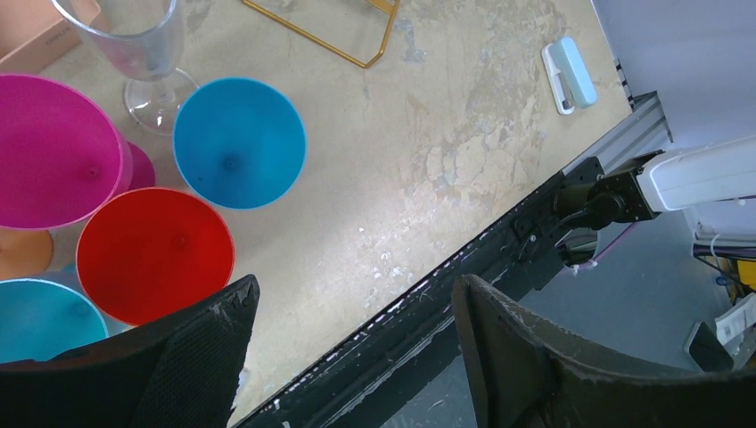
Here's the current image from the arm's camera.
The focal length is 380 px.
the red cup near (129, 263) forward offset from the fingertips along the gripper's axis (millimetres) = 66
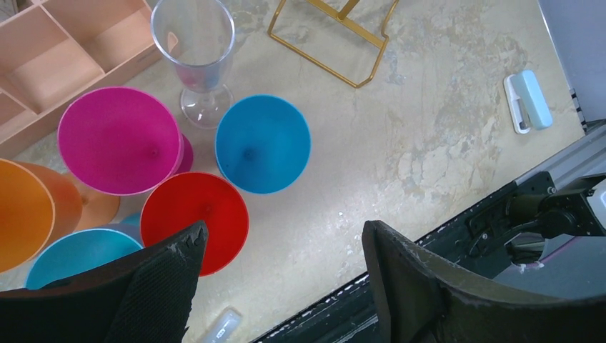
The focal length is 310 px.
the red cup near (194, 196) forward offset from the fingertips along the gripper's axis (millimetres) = 86
